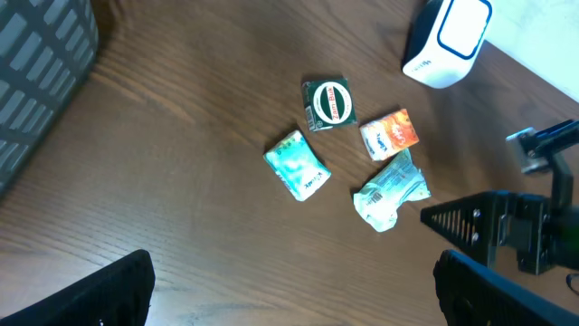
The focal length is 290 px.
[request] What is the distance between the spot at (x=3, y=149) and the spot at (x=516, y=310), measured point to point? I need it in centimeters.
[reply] Approx. 31.6 centimeters
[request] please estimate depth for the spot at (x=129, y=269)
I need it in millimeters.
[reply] Approx. 82 millimeters
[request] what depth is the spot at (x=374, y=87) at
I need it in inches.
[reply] Approx. 17.7 inches
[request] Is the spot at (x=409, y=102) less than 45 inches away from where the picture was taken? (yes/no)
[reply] Yes
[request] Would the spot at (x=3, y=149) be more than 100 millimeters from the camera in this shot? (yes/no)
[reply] Yes
